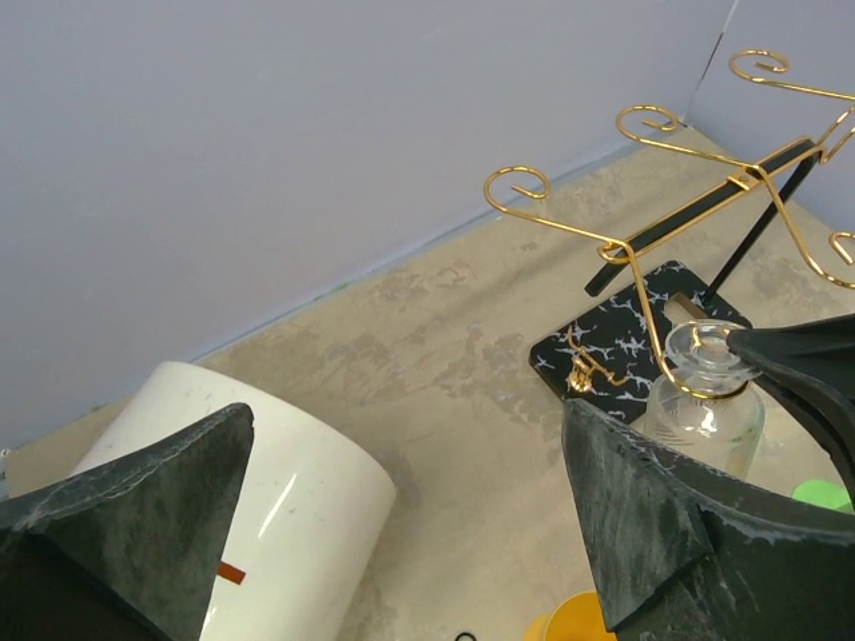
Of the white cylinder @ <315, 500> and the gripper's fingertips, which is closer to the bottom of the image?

the white cylinder @ <315, 500>

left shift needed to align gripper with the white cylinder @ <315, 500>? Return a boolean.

true

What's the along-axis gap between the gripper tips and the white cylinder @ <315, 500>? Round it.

7 centimeters

